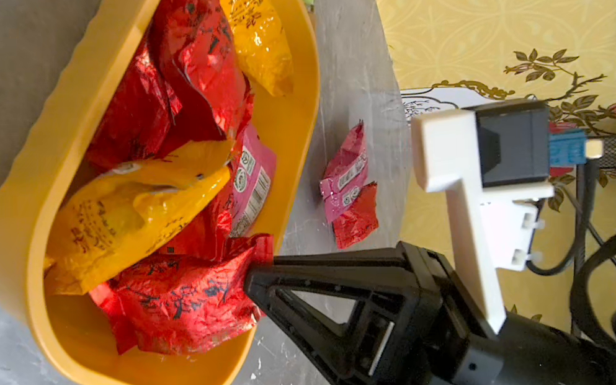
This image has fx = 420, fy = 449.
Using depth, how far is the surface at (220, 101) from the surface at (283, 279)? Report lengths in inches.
3.8
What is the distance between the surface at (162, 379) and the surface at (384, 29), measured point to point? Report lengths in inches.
27.2
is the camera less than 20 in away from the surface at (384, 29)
no
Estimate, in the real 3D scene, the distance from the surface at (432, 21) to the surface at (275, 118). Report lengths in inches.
20.3
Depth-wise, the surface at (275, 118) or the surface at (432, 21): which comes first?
surface at (275, 118)
